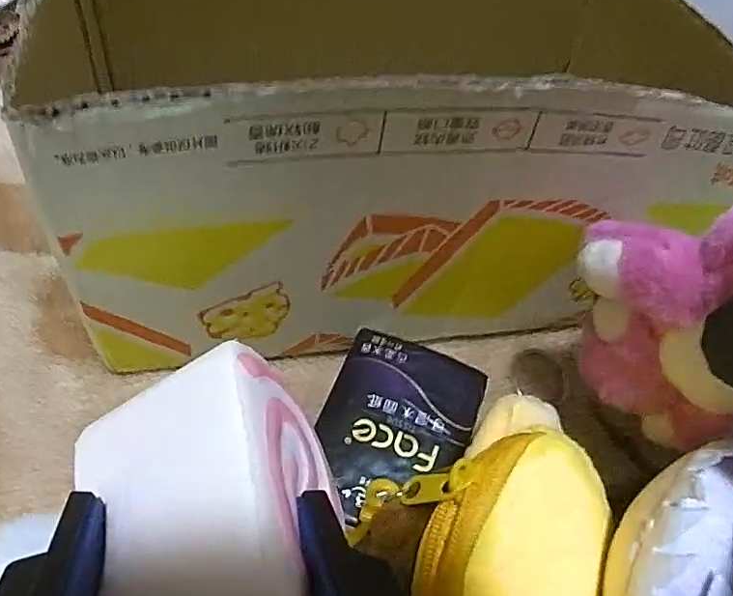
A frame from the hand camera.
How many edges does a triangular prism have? A triangular prism has nine edges.
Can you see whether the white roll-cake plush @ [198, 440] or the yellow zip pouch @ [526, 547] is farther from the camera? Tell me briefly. The yellow zip pouch.
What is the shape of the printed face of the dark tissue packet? The printed face of the packet is roughly rectangular.
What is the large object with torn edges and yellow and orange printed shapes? An open cardboard box
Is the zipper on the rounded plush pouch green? No, the zipper on the pouch is yellow.
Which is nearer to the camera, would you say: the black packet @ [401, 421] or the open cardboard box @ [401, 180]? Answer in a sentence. The open cardboard box is closer.
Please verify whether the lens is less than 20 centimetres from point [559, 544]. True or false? true
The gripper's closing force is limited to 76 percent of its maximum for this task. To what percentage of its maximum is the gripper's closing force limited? The gripper's closing force is limited to 76 percent of its maximum.
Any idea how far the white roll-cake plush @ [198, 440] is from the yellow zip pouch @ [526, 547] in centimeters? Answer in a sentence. My estimate is 8.0 centimetres.
